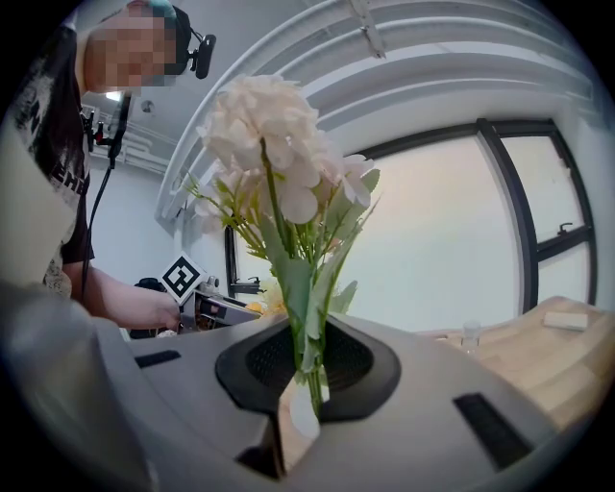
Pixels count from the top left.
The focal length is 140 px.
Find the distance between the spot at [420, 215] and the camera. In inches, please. about 26.5 in
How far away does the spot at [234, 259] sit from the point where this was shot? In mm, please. about 1543 mm
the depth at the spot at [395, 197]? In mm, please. about 751 mm
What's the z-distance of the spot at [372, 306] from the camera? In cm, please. about 79.3 cm
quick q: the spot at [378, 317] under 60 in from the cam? yep
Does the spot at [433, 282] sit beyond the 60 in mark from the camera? nope
